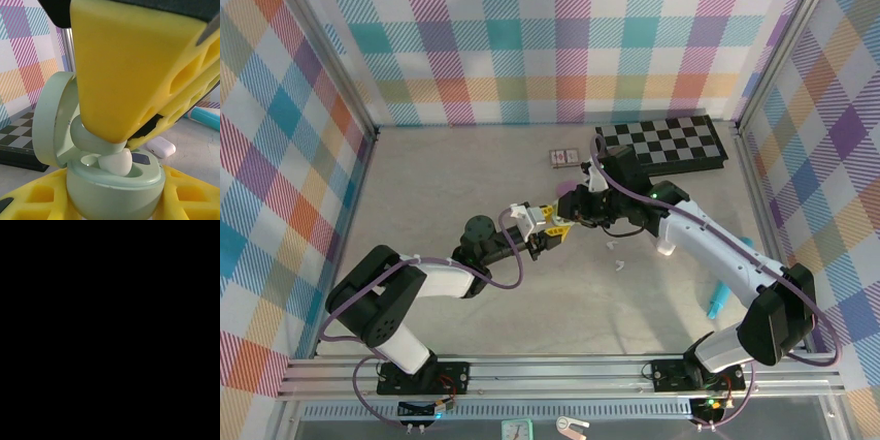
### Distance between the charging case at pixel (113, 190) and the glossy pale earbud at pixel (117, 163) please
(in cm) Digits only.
1.0

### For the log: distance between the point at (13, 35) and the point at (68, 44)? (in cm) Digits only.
23.4

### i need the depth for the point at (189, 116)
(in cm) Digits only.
49.5

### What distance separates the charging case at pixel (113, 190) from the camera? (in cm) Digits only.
5.4

